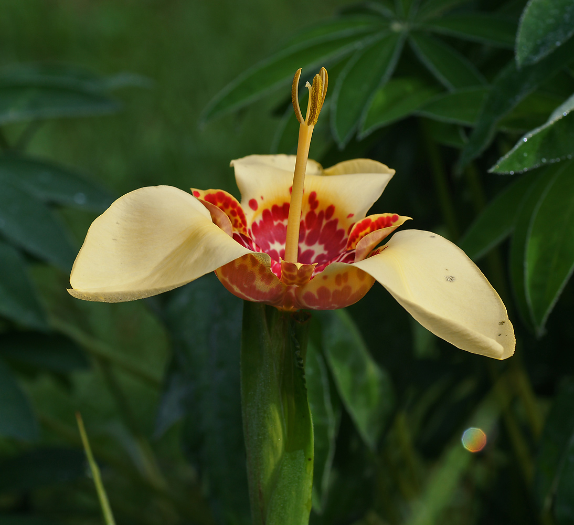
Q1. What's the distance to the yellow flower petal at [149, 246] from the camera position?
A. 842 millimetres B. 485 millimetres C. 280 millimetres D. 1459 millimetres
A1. C

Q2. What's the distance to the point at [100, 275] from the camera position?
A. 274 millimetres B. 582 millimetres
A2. A

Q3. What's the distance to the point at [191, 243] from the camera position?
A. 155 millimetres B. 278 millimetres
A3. B

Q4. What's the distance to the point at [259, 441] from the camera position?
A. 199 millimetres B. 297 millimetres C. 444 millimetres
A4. B

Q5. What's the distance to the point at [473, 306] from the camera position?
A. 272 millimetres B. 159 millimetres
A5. A

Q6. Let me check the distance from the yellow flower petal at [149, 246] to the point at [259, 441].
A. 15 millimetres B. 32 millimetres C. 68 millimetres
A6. C

